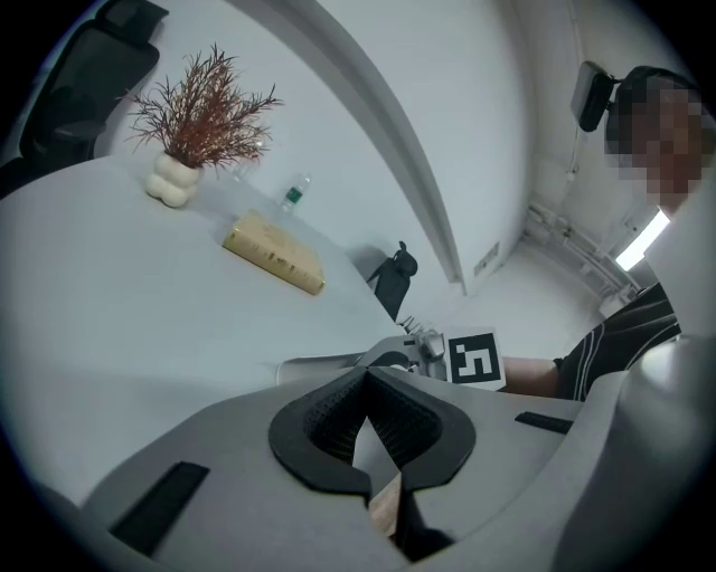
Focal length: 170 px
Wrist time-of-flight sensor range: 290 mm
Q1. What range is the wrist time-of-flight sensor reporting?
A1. 290 mm

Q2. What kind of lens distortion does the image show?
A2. Strong fisheye distortion

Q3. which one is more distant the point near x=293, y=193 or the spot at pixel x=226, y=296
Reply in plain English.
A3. The point near x=293, y=193, I'd say.

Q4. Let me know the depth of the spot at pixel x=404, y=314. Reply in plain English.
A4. That's 224.6 cm.

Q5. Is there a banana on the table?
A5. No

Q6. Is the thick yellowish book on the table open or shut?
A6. The book is shut and lying flat on the table.

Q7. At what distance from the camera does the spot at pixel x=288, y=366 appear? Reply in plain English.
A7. 18.0 cm or so.

